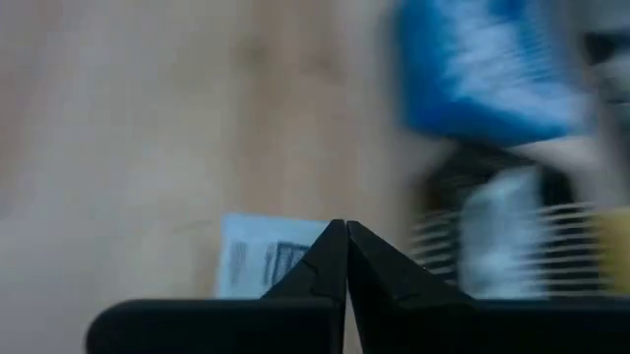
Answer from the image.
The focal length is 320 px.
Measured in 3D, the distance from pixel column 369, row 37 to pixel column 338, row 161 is 10.9 centimetres.
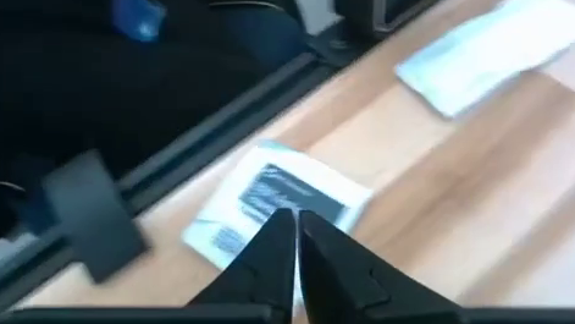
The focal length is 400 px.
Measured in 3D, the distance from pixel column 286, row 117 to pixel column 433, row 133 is 6.2 centimetres.
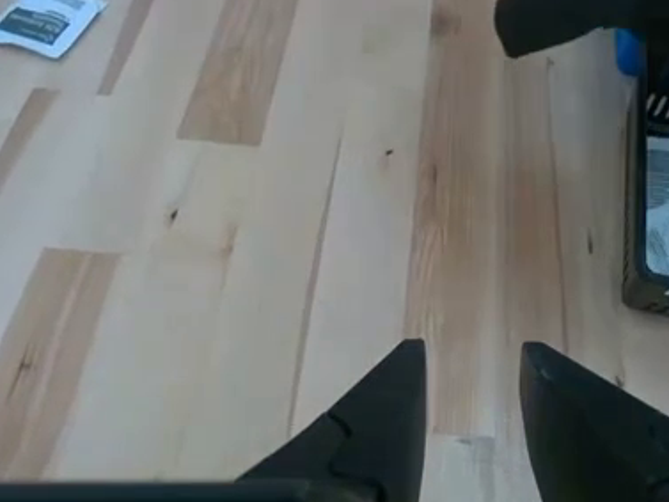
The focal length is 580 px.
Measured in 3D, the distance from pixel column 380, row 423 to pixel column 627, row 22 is 21.6 centimetres.
